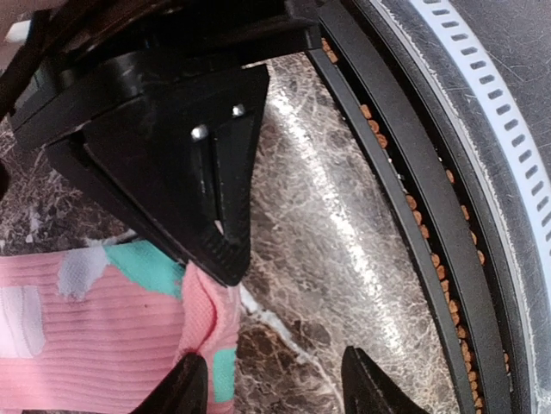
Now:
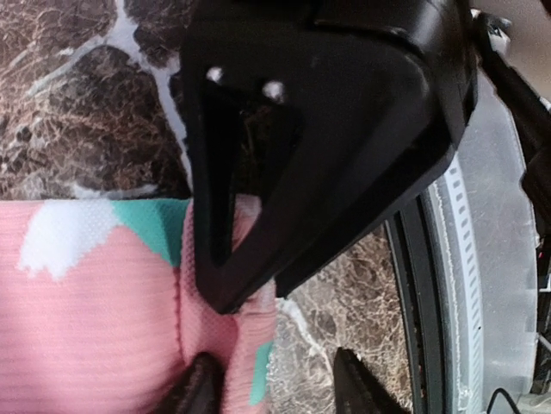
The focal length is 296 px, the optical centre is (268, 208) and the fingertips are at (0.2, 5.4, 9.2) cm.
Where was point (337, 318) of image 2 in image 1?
[330, 328]
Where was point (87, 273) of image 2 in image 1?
[93, 296]
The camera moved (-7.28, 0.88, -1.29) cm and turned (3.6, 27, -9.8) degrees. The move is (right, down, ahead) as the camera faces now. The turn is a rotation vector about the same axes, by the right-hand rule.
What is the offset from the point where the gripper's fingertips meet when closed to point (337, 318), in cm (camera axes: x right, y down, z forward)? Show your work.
Match in image 1: (330, 328)
Lens distortion: small
Corrected for the turn = (330, 328) rotated by (-3.6, -27, 9.8) degrees = (163, 352)
Disparity in x = 163 - 337 = -174 px
Pixels from centre = 163 - 268 = -105 px
Depth = (focal length * move right - pixels from centre * move ahead) / disparity = (296 * (-7.28) - (-105) * (-1.29)) / (-174) = (-2154.88 - 135.45) / (-174) = -2290.33 / (-174) = 13.2 cm
Right of the camera ~ 3.3 cm
Down from the camera ~ 5.2 cm
Offset = (right, down, depth) - fingertips = (3.3, 5.2, 13.2) - (0.2, 5.4, 9.2) = (3.1, -0.2, 4.0) cm
Between the fingers? no
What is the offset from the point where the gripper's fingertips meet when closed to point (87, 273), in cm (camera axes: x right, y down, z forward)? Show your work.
Match in image 1: (93, 296)
Lens distortion: too large to triangulate
Depth ~ 7.2 cm
Right of the camera ~ -5.2 cm
Down from the camera ~ 1.9 cm
Offset = (right, down, depth) - fingertips = (-5.2, 1.9, 7.2) - (0.2, 5.4, 9.2) = (-5.4, -3.5, -2.0) cm
Between the fingers? no
